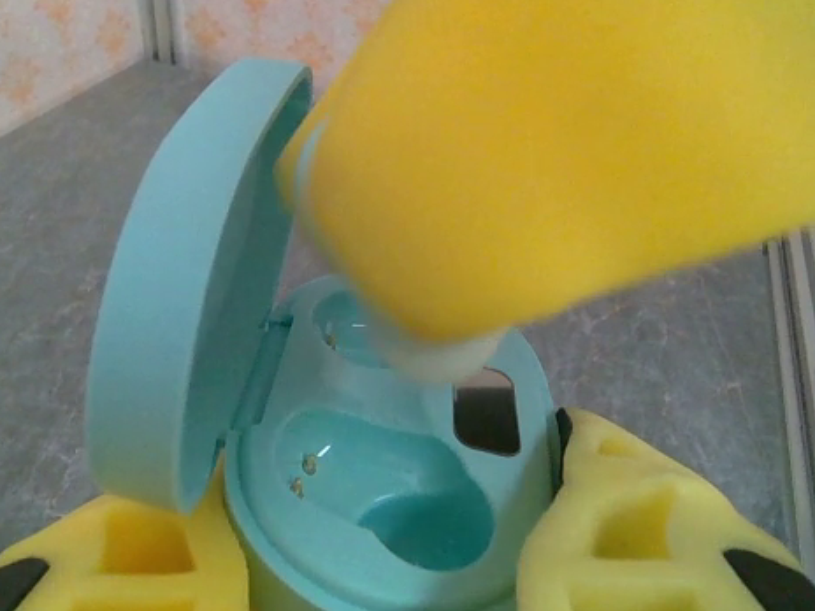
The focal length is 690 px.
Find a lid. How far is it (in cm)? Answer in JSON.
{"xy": [202, 239], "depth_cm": 5.4}
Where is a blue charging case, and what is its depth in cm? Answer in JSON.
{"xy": [292, 406], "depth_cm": 8.2}
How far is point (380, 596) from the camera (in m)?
0.06
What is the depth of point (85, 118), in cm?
70.8
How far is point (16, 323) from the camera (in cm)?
47.7
